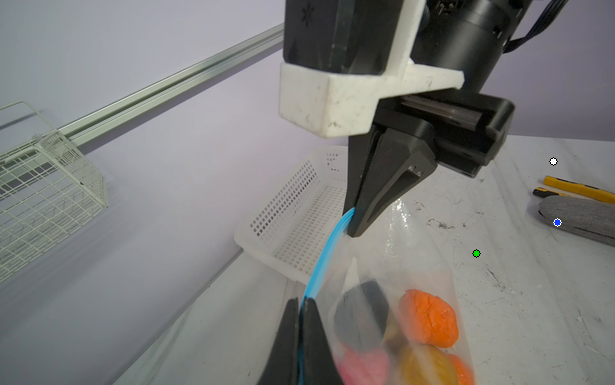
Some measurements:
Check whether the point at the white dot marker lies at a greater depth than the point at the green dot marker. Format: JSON {"answer": true}
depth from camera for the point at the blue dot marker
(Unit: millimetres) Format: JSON {"answer_mm": 367}
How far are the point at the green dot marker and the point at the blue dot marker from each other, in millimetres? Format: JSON {"answer_mm": 135}
